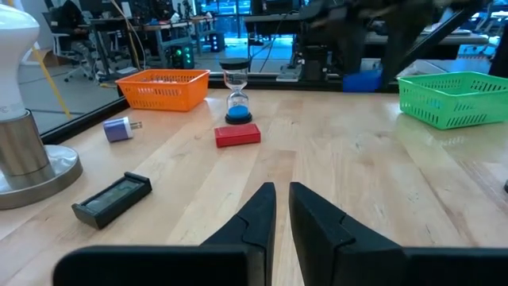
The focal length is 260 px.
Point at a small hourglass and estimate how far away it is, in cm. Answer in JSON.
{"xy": [235, 66], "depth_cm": 37.9}
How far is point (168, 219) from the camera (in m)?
0.231
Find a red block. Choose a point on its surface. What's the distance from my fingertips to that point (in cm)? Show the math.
Where the fingertips would meet: at (279, 190), depth ≈ 11.0 cm
Red block: at (239, 134), depth ≈ 35.0 cm
Ahead = object depth − fingertip depth = 35.0 − 11.0 = 24.0 cm
Right of the fingertips ≈ -3.3 cm
Down from the fingertips ≈ -3.4 cm
Straight-line distance = √(ahead² + right² + down²) = √(24.0² + (-3.3)² + (-3.4)²) = 24.5 cm
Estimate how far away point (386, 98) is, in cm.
51.2
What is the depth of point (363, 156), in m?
0.317
